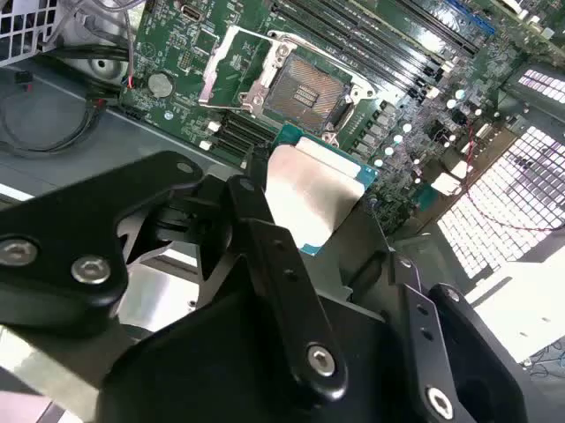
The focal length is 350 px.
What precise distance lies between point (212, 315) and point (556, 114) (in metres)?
0.28

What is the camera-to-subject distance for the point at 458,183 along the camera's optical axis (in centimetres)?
31.9

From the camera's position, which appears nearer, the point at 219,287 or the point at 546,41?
the point at 219,287

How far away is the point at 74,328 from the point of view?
0.199 feet

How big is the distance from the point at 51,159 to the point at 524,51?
0.36 m

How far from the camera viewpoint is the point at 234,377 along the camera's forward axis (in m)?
0.06

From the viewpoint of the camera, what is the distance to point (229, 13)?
268 mm

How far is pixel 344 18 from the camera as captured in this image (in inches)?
10.49

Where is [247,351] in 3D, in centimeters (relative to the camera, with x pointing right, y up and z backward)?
(-0.7, -2.8, -6.7)

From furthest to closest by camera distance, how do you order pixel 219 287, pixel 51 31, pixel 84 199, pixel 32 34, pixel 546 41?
pixel 51 31, pixel 32 34, pixel 546 41, pixel 219 287, pixel 84 199

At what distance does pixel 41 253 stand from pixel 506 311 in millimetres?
586

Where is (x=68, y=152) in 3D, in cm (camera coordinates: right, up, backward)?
(-15.0, 3.9, -24.4)

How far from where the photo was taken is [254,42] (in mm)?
280

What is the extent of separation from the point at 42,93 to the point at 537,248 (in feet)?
1.26

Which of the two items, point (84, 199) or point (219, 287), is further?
point (219, 287)

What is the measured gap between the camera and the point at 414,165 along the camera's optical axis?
33.9 cm

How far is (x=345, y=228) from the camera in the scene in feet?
0.52

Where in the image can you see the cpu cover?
(224, 70)
